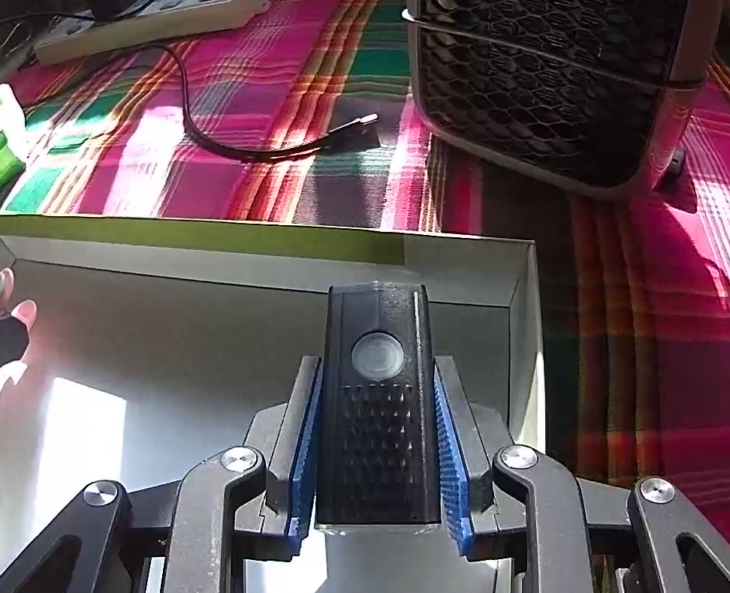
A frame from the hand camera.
Guess how far point x=417, y=209 is from the lens.
Point x=417, y=209 sits about 18.1 cm away.
Give the depth of the grey fan heater at pixel x=548, y=36 relative to the camera.
Depth: 12.7 cm.
From where this photo was taken, how far away is point x=366, y=105?
That's 22.4 cm.
Which lies at the greater depth: point x=258, y=121 or point x=52, y=29?
point x=52, y=29
depth check: point x=155, y=94 vs point x=637, y=8, which is farther
Point x=155, y=94, by depth.
What's the range from the camera to point x=607, y=141?
14.2 cm, roughly.
how far is it point x=52, y=29 to the grey fan heater at pixel x=548, y=36
Close to 50.6 cm.
